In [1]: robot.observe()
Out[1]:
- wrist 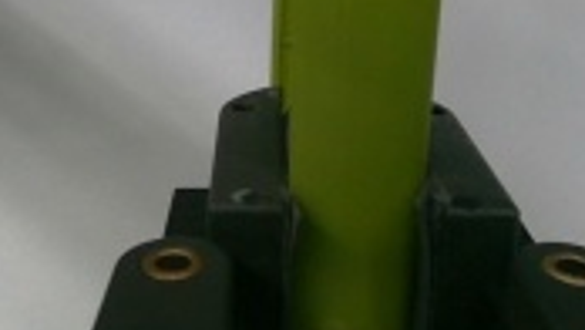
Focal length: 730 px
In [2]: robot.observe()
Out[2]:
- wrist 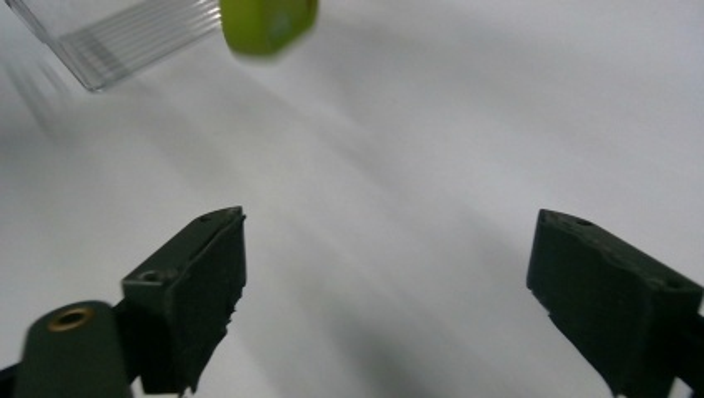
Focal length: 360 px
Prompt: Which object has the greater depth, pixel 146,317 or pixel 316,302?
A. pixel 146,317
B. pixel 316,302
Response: B

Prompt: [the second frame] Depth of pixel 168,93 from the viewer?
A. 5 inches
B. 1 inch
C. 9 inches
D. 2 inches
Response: C

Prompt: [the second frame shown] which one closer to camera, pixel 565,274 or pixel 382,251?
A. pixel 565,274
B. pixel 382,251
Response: A

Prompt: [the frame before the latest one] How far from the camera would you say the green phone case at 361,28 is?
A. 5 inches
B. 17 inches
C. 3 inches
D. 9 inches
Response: C

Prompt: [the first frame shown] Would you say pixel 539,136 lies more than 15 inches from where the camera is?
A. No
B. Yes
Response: A

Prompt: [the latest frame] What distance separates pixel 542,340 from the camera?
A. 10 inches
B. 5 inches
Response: B

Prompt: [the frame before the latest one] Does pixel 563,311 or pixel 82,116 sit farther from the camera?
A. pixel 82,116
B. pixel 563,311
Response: A

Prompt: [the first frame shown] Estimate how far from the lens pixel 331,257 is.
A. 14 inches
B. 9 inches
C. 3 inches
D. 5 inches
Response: C

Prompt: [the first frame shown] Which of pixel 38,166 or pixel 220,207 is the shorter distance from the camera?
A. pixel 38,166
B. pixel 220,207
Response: B

